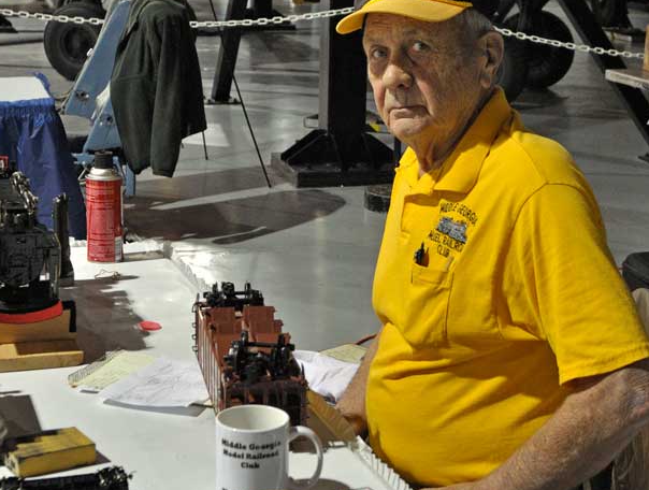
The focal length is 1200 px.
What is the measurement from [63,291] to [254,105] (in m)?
7.50

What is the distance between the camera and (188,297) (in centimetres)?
294

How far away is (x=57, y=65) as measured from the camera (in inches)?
447

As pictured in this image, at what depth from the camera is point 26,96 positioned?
5.59m

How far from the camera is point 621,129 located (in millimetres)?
9734

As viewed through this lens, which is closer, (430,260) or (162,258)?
(430,260)

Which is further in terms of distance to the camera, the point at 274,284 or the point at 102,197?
the point at 274,284

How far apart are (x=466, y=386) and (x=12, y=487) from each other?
77cm

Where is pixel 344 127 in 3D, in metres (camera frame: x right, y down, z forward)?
(0.13, -0.77, 7.80)

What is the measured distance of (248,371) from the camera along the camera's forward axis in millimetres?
2026

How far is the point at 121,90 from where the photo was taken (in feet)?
20.4

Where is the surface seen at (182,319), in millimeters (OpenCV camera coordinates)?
(-331, 174, 2784)

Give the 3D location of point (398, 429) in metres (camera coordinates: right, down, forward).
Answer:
(0.13, 0.34, 2.18)

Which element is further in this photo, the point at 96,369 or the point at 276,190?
the point at 276,190

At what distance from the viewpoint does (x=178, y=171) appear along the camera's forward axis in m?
7.94

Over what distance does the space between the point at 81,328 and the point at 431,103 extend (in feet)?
3.48

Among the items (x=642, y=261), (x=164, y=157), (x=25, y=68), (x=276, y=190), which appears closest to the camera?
(x=642, y=261)

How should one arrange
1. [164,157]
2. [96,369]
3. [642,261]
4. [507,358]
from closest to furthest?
1. [507,358]
2. [96,369]
3. [642,261]
4. [164,157]

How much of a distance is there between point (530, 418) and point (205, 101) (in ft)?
28.2

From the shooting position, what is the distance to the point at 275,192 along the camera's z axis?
24.4 feet

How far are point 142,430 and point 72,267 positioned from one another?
1002 millimetres

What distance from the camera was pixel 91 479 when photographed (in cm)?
190

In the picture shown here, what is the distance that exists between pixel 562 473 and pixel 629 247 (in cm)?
456
